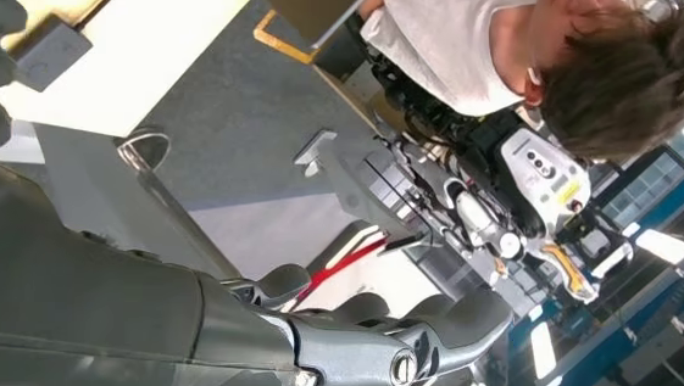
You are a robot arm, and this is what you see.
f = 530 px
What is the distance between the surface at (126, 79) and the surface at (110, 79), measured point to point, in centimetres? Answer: 1.9 centimetres
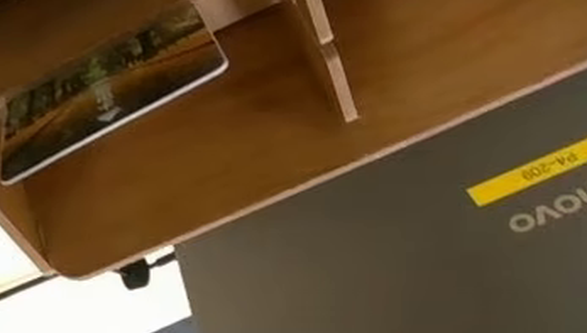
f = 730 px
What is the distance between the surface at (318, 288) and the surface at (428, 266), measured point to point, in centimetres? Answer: 4.6 centimetres
